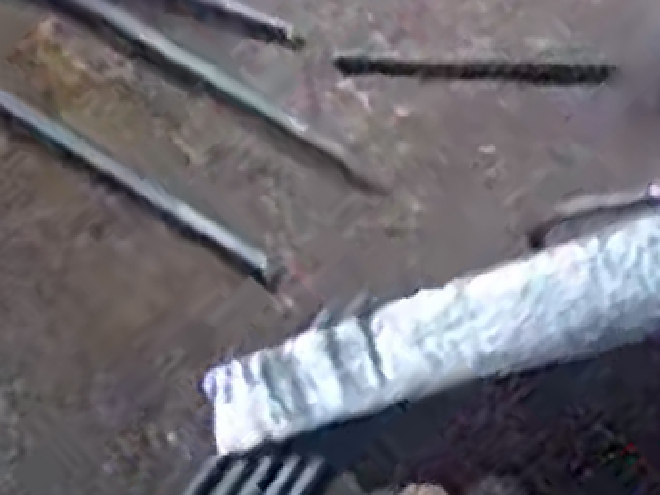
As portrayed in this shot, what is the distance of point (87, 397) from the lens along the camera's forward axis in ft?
2.77

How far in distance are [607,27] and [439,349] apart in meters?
0.54

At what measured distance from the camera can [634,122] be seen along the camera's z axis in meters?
0.91

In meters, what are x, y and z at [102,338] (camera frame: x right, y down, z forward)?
(-0.149, 0.060, 0.863)

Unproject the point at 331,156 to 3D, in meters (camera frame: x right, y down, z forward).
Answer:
(0.002, -0.061, 0.899)

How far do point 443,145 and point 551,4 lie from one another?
0.15 m

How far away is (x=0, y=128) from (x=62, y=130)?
0.158ft

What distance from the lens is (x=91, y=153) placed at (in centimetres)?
90.5

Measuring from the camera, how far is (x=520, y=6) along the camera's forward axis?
96.7 cm

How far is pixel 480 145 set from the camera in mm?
909

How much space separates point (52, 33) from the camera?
0.95 m

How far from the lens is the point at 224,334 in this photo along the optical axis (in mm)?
857

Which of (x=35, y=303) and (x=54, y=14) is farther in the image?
(x=54, y=14)

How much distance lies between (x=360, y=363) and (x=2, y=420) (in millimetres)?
408

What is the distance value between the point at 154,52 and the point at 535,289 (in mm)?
515

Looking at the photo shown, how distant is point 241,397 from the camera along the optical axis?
1.606 ft

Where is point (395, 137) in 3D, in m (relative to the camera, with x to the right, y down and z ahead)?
(0.046, -0.076, 0.914)

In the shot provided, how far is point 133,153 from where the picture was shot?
904mm

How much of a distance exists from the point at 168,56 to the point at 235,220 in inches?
5.34
